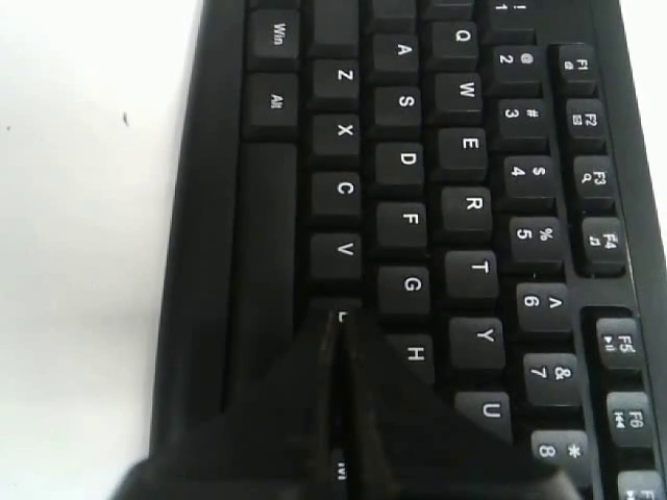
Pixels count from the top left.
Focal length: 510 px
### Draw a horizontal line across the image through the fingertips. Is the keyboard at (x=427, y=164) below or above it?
Above.

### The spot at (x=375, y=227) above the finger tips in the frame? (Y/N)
Y.

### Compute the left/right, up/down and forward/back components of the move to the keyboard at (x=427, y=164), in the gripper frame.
Right: 1.1 inches, up: 1.5 inches and forward: 2.0 inches.

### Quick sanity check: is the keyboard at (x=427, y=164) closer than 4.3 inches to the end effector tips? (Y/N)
Y.

